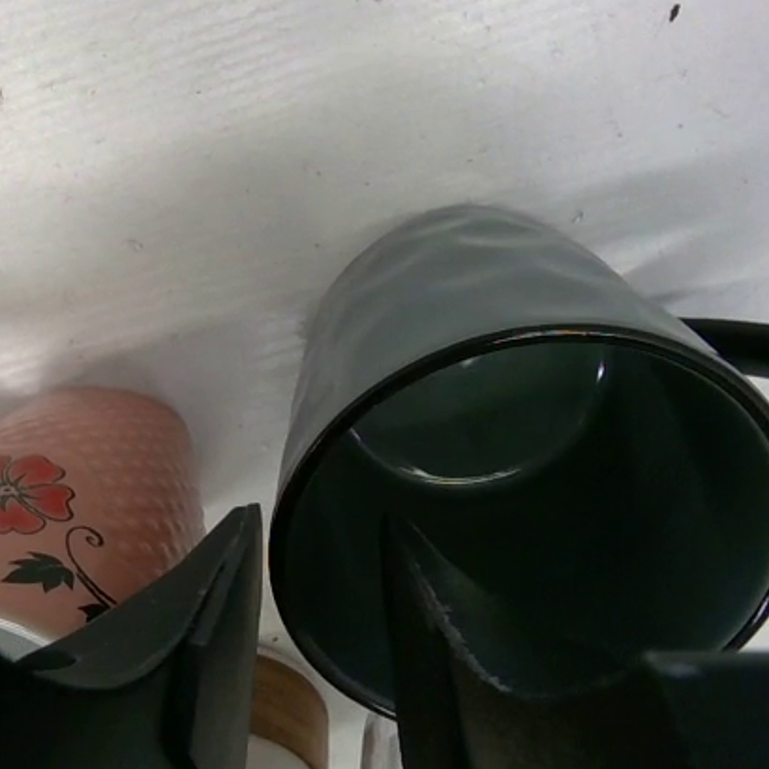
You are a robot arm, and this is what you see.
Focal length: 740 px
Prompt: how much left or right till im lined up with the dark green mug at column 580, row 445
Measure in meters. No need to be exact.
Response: 0.07 meters to the right.

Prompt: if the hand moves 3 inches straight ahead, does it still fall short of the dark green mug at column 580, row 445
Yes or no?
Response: No.

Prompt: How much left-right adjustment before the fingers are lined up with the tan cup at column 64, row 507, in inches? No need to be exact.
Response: 2 inches to the left.

